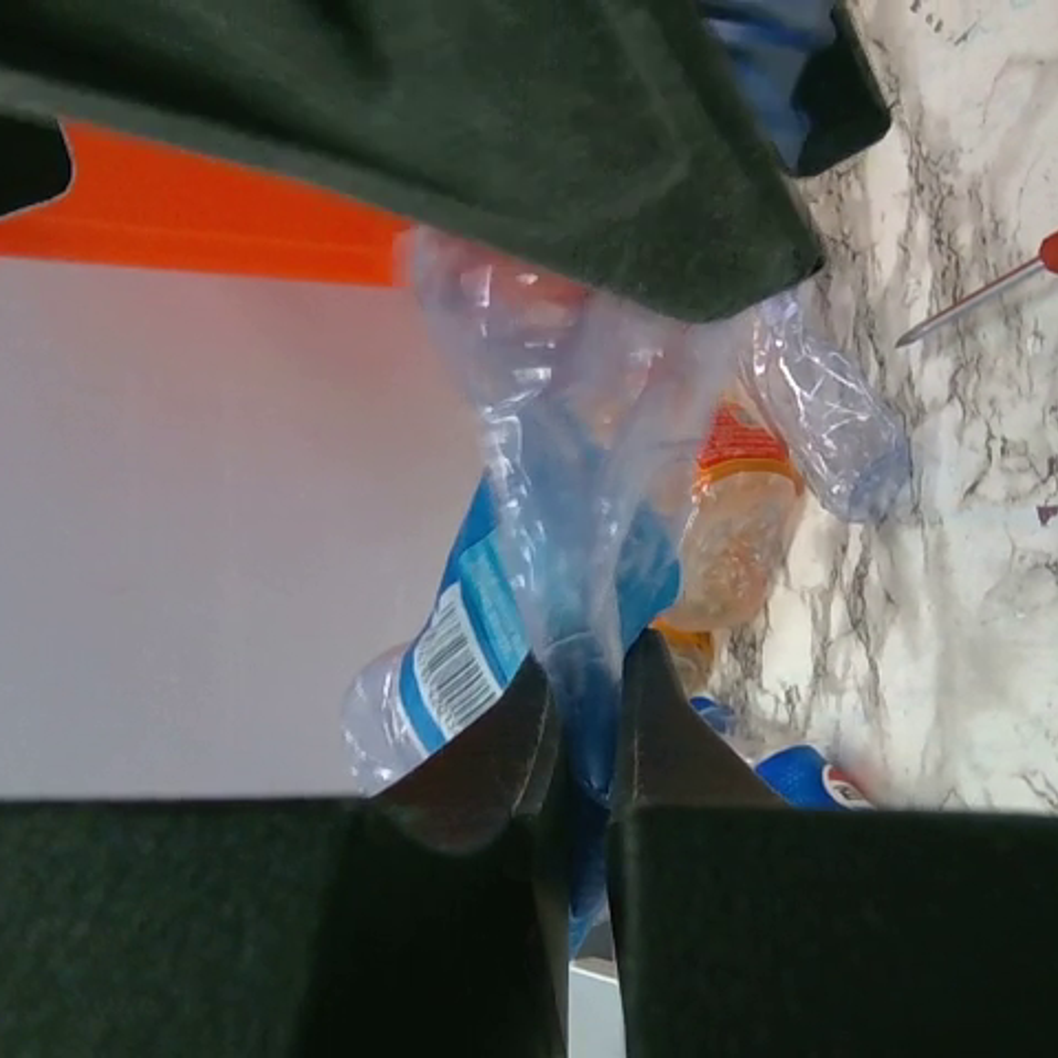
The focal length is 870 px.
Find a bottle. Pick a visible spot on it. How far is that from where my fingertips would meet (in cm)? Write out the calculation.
Where the fingertips would meet: at (607, 649), depth ≈ 14.9 cm
Bottle: at (739, 527), depth ≈ 41.7 cm
Forward = object depth - fingertip depth = 41.7 - 14.9 = 26.8 cm
Right of the fingertips ≈ 5.1 cm
Down from the fingertips ≈ -2.5 cm
Straight-line distance = sqrt(forward^2 + right^2 + down^2) = sqrt(26.8^2 + 5.1^2 + (-2.5)^2) = 27.4 cm
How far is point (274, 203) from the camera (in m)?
0.439
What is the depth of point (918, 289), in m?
0.364
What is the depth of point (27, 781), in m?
0.600
